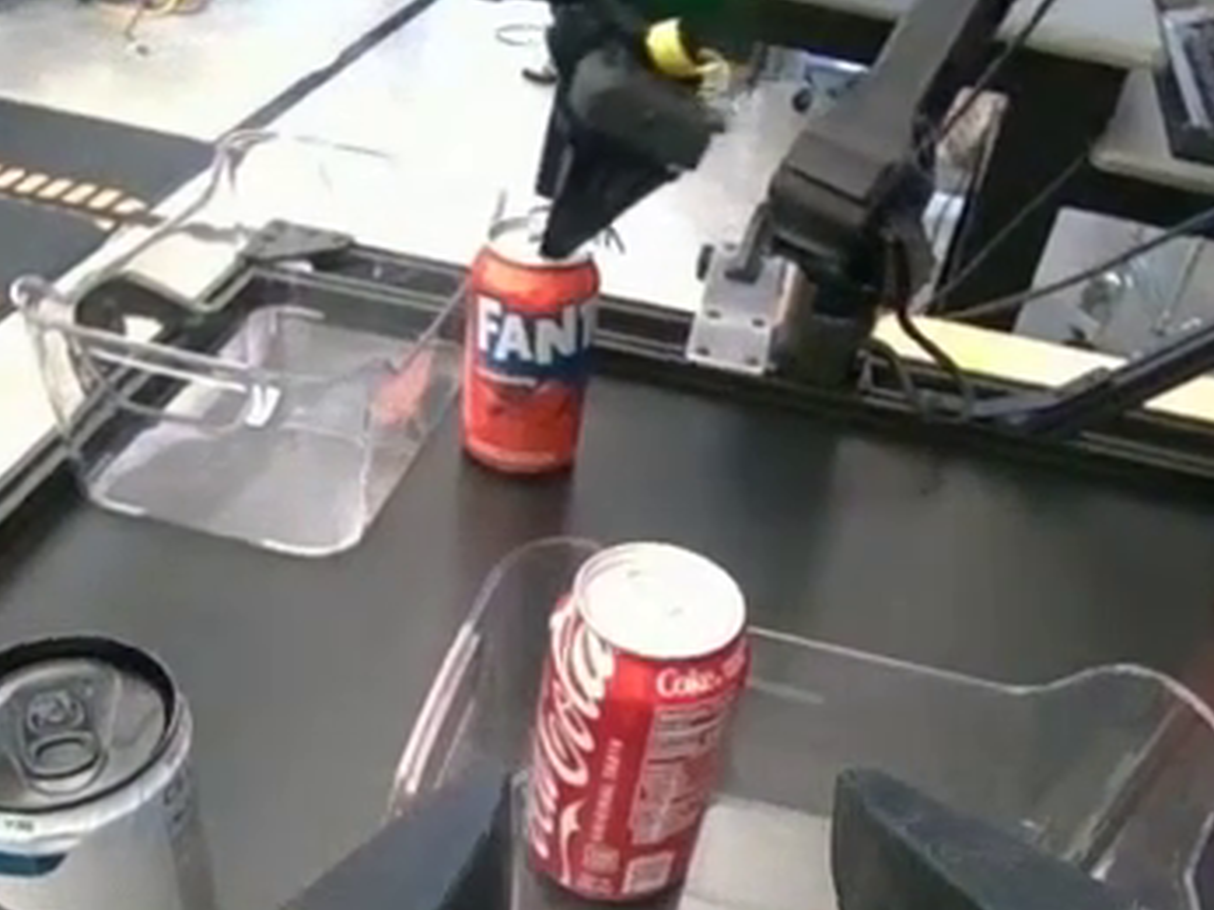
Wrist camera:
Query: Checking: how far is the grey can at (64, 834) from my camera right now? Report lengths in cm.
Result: 24.5 centimeters
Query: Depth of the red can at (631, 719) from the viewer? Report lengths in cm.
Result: 35.2 centimeters
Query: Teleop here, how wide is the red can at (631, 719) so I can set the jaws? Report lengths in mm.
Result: 62 millimeters
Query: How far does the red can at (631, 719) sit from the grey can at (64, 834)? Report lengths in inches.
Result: 6.5 inches
